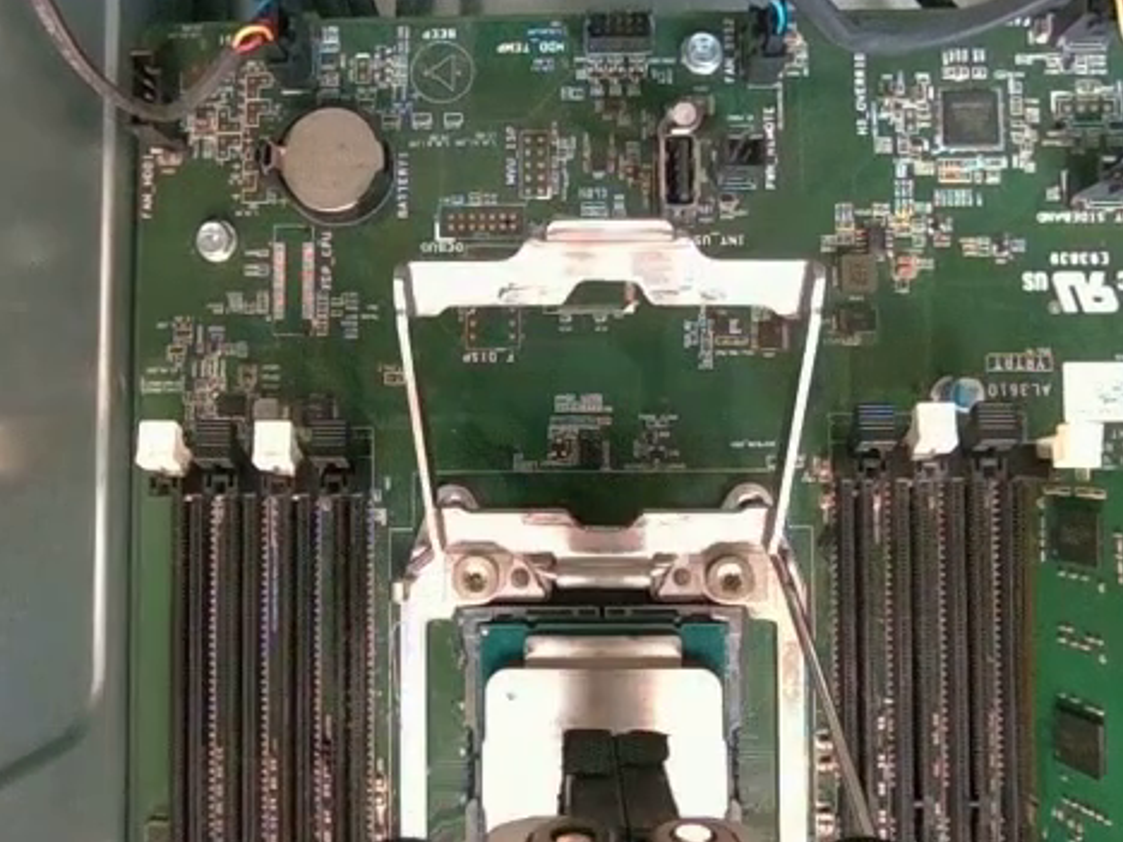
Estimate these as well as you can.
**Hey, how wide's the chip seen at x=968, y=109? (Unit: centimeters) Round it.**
I'd say 1 cm.

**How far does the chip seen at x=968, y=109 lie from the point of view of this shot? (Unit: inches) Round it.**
It's roughly 7 in from the lens.

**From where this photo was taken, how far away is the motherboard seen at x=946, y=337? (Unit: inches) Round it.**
About 7 in.

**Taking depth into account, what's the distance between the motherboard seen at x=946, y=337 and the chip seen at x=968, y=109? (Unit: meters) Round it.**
approx 0.04 m

